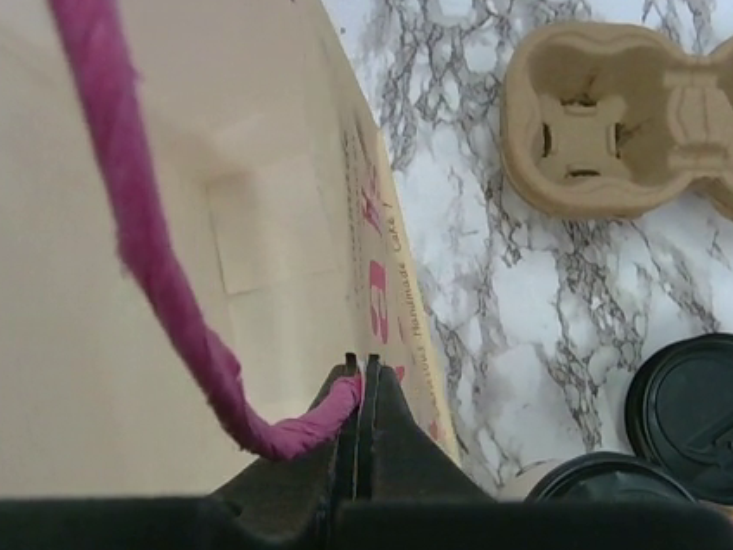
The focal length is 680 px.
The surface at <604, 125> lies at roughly 16 in from the camera.
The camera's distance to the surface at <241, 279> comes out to 11 in.
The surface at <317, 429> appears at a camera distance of 4 in.
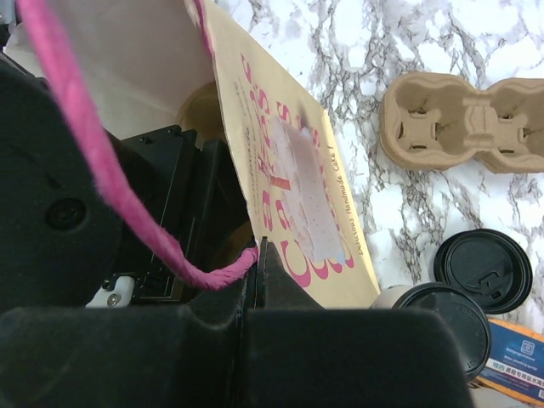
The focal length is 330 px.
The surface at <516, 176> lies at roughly 17 in from the camera.
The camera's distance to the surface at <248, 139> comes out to 7 in.
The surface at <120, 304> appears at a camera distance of 5 in.
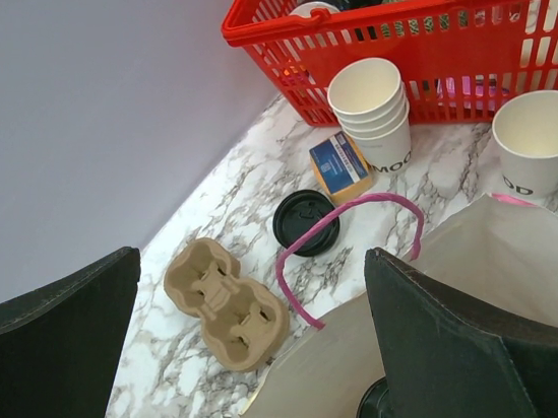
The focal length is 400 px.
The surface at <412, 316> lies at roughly 4 in from the camera.
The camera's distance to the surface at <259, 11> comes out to 23 in.
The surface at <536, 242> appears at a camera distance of 10 in.
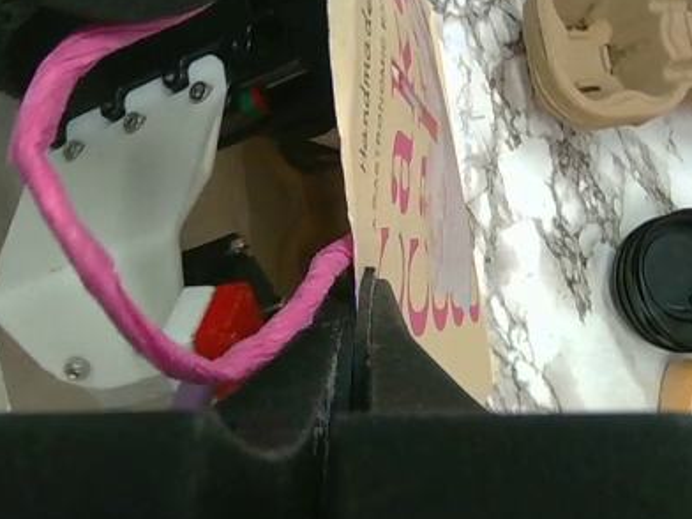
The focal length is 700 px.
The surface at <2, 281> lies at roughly 6 in from the camera.
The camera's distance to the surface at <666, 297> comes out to 17 in.
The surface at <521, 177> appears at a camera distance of 18 in.
